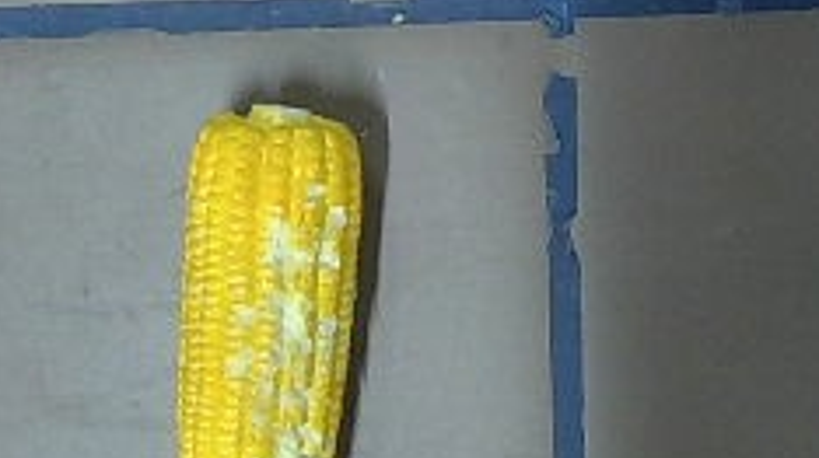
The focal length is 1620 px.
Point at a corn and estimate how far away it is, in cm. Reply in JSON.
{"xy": [267, 298], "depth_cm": 45.9}
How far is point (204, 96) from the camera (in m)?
0.497
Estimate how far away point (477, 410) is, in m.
0.510
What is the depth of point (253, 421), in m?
0.466
